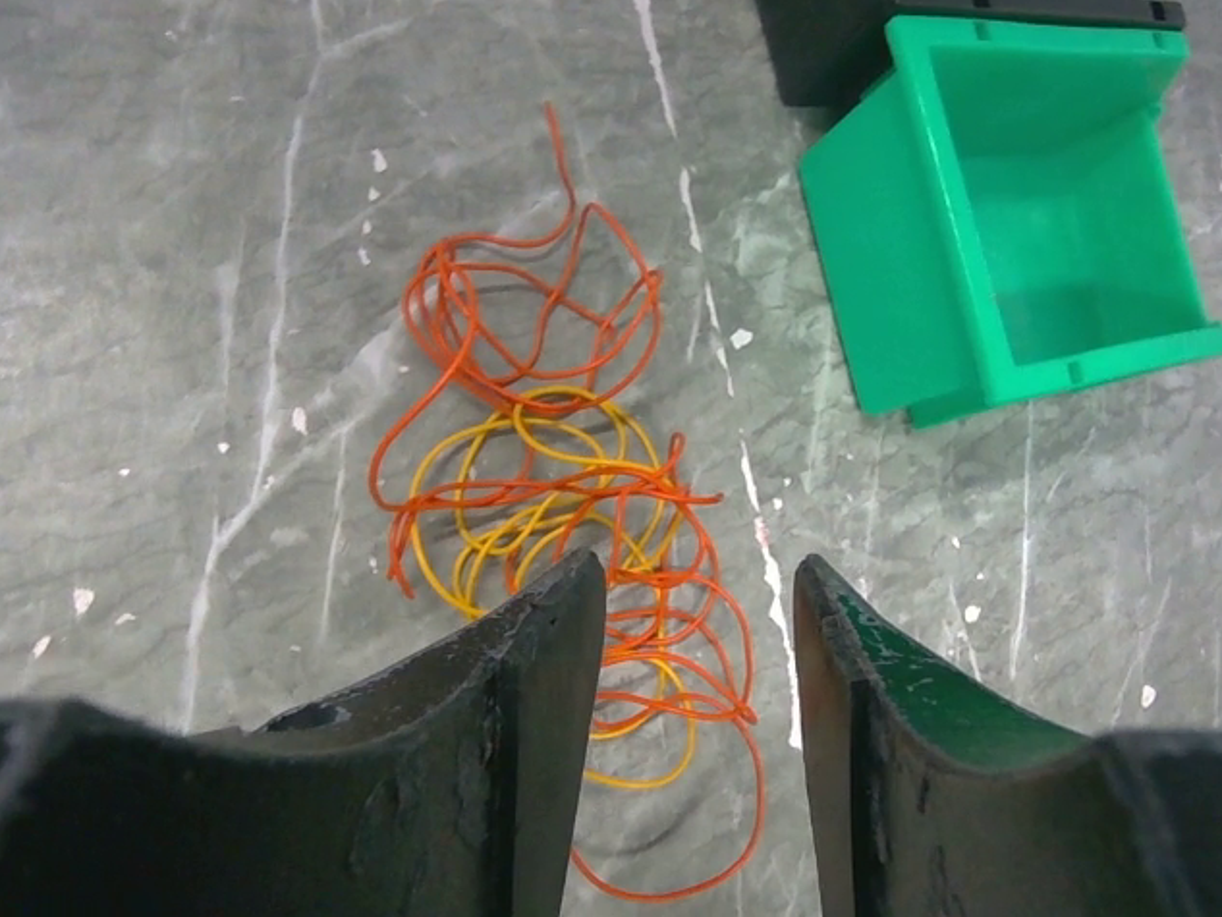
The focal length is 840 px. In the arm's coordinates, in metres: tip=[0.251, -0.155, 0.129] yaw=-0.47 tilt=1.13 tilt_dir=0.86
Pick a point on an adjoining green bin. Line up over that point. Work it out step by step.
Adjoining green bin: at (1043, 265)
Going straight down, the gripper lands at: (532, 583)
Gap right in the picture ≈ 0.216 m
Gap up in the picture ≈ 0.147 m
Picture right, in the arm's axes = (cos(yaw), sin(yaw)) = (cos(-0.47), sin(-0.47)) = (0.892, -0.453)
Picture up, in the arm's axes = (-sin(yaw), cos(yaw)) = (0.453, 0.892)
Move = gap right * picture right + gap up * picture up = 0.216 * (0.892, -0.453) + 0.147 * (0.453, 0.892) = (0.259, 0.033) m
New position = tip + move = (0.251, -0.155) + (0.259, 0.033) = (0.510, -0.122) m
Length of the move = sqrt(0.259^2 + 0.033^2) = 0.261 m
Already lined up (within 0.02 m)? 0.261 >= 0.02, so no
